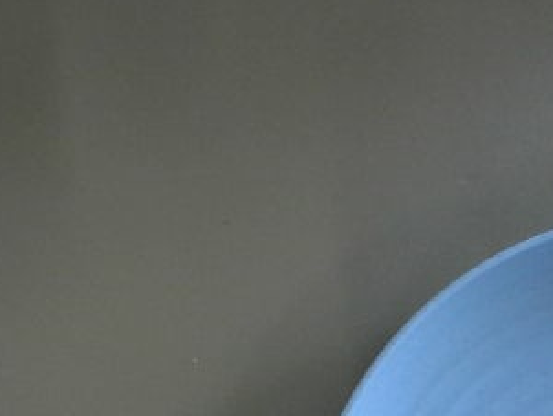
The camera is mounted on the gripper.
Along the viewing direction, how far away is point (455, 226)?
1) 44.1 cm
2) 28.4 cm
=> 2
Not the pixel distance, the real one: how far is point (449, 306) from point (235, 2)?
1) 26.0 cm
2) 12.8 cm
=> 2
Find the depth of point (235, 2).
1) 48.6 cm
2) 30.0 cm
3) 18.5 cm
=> 2
